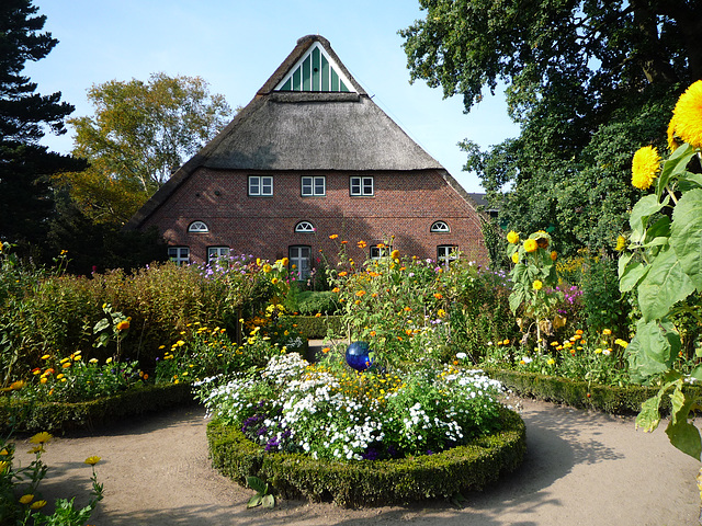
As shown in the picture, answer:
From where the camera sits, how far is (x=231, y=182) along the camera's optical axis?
58.6 ft

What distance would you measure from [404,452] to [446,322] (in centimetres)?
342

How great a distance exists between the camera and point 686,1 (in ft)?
33.2

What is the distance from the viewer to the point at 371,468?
10.2 ft

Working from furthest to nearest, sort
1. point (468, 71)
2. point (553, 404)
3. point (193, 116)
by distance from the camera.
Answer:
point (193, 116) > point (468, 71) > point (553, 404)

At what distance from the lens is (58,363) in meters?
4.96

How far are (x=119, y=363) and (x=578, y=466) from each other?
4980 mm

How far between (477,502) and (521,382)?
103 inches

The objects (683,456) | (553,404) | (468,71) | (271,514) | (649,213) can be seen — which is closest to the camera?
(649,213)

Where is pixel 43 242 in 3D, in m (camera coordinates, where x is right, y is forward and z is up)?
(-10.60, 15.42, 0.70)

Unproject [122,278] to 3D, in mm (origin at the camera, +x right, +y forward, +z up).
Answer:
(-3265, 6391, -227)

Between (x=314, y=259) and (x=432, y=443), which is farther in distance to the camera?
(x=314, y=259)

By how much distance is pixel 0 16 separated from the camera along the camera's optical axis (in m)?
16.5

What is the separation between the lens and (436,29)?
36.6 feet

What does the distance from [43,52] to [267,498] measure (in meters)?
21.0

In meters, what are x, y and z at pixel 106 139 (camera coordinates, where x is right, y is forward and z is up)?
(-14.07, 25.80, 7.11)

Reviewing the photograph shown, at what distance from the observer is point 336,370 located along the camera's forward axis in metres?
4.75

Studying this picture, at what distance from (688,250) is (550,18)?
36.0 ft

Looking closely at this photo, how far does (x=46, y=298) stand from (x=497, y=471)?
16.9ft

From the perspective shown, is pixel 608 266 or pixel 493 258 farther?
pixel 493 258

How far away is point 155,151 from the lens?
27.9 m

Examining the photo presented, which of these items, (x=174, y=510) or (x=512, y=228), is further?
(x=512, y=228)

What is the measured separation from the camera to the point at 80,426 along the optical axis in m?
4.73
